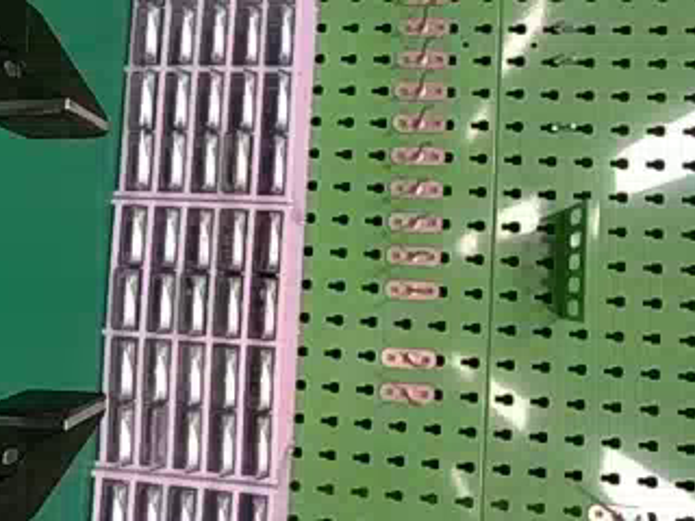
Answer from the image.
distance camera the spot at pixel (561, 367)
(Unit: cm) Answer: Estimated at 68.3 cm.
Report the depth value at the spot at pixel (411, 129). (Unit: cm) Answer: That's 71.1 cm.
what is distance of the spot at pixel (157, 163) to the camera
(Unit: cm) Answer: It's roughly 55.8 cm from the lens.
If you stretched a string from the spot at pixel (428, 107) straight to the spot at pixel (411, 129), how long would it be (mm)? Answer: Best guess: 42 mm.
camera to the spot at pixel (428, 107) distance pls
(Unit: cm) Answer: Its depth is about 71.3 cm.
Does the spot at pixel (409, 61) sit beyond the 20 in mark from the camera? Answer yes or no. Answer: yes
